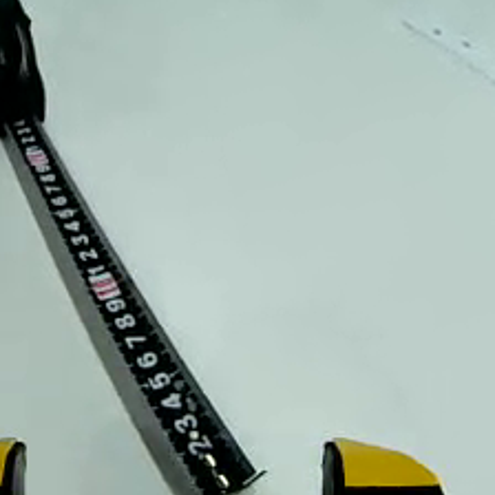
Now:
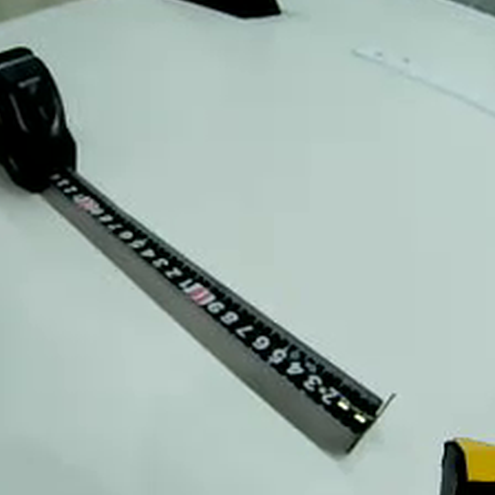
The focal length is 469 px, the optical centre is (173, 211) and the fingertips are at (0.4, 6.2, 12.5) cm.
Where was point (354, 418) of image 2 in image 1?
[218, 479]
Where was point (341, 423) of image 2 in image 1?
[197, 481]
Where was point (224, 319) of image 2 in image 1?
[118, 322]
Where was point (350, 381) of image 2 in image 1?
[226, 434]
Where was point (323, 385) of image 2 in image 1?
[197, 430]
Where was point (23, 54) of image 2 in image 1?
out of view
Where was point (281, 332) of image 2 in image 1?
[173, 353]
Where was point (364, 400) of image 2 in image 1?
[235, 462]
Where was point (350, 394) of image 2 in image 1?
[222, 450]
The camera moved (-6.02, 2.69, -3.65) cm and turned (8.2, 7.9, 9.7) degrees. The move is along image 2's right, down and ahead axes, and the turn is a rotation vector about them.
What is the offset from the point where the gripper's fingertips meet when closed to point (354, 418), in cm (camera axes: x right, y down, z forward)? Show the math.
Same point in image 1: (218, 479)
Lens distortion: large, but it has little effect on this depth
Corrected for the turn = (218, 479) rotated by (-8.2, -7.9, -9.7) degrees = (209, 565)
Disparity in y = 565 - 418 = 147 px
Pixels from centre = 565 - 211 = 354 px
Depth = (focal length * move down - pixels from centre * move ahead) / disparity = (469 * 2.69 - 354 * (-3.65)) / 147 = (1261.61 - (-1292.1)) / 147 = 2553.71 / 147 = 17.4 cm
Right of the camera ~ 7.6 cm
Down from the camera ~ 8.8 cm
From the fingertips = (right, down, depth) - fingertips = (7.6, 8.8, 17.4) - (0.4, 6.2, 12.5) = (7.2, 2.6, 4.9) cm
Between the fingers? no
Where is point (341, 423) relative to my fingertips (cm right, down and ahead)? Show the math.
Same point in image 1: (197, 481)
Lens distortion: too large to triangulate
Estimated depth ~ 16.6 cm
Right of the camera ~ 6.7 cm
Down from the camera ~ 8.5 cm
From the fingertips = (right, down, depth) - fingertips = (6.7, 8.5, 16.6) - (0.4, 6.2, 12.5) = (6.3, 2.3, 4.1) cm
Between the fingers? no
